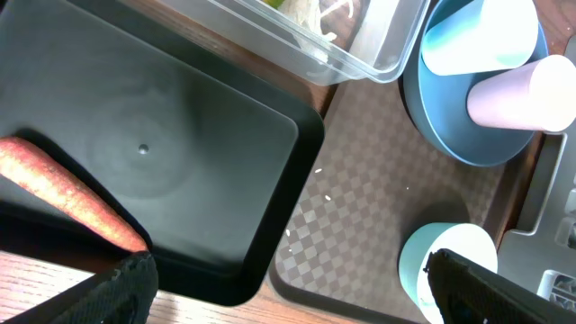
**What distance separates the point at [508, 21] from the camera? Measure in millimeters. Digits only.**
262

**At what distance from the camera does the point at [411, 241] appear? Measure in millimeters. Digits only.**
344

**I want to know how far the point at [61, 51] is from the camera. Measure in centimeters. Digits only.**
22.7

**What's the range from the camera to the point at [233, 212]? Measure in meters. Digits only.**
0.280

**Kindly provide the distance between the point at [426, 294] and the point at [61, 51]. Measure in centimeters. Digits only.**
41.0

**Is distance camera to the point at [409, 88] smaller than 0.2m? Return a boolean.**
False

